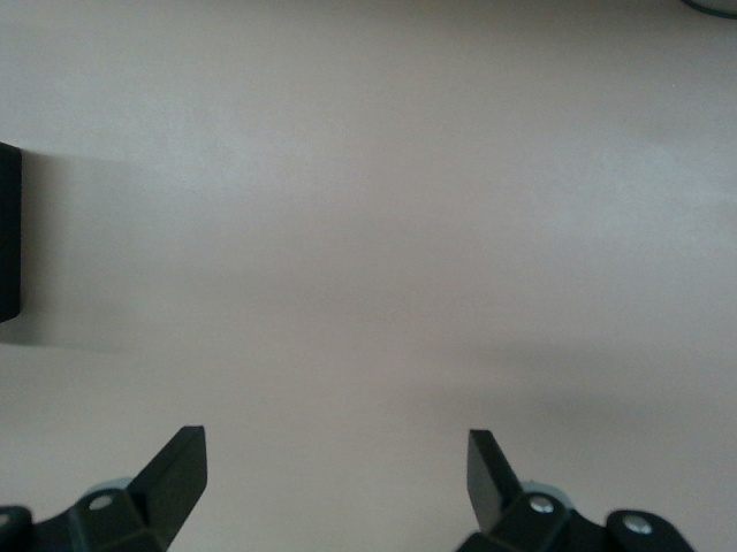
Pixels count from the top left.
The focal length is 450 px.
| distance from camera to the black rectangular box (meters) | 0.549 |
